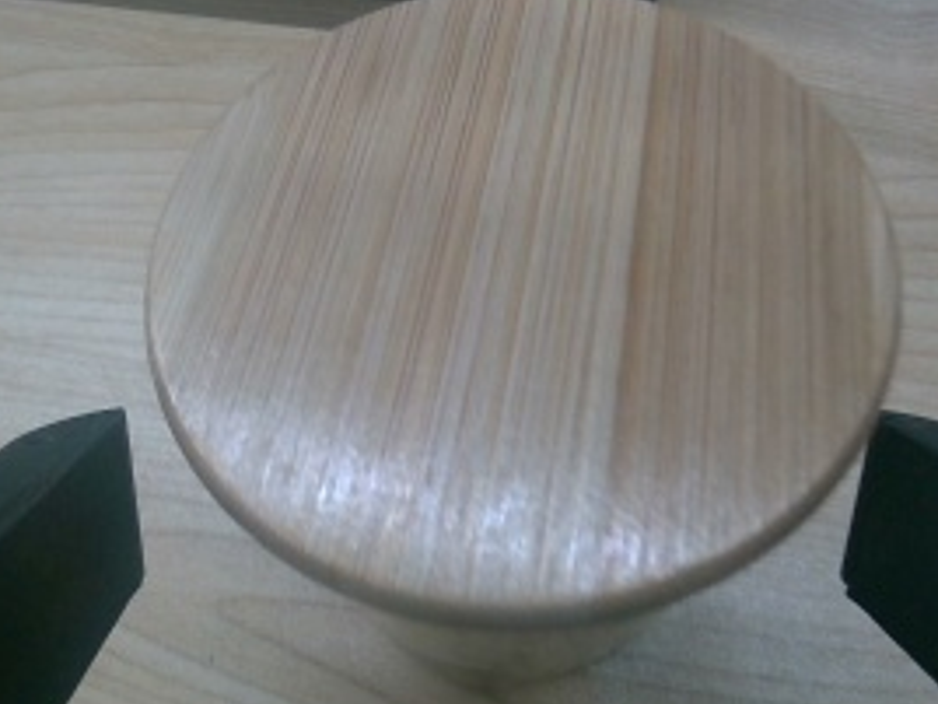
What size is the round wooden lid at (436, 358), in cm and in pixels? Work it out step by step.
Physical size: about 6.5 cm
Opposite edges: (212, 492), (834, 121)
Size in the image = sqrt((834 - 212)^2 + (492 - 121)^2) = 724 px
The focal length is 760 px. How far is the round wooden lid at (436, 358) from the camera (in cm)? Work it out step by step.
Depth = focal length * physical size / size in the image = 760 * 6.5 / 724 = 6.8 cm
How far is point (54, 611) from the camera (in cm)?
7.4
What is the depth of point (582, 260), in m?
0.066
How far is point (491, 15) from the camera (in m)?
0.080
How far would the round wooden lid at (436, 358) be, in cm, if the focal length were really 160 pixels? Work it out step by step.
Depth = focal length * physical size / size in the image = 160 * 6.5 / 724 = 1.4 cm
